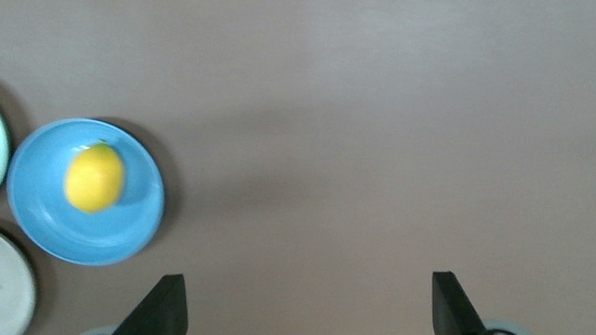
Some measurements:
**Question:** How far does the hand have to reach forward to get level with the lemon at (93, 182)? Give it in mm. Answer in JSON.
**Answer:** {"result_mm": 341}

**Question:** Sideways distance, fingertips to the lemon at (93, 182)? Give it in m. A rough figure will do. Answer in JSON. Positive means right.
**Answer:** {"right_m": -0.28}

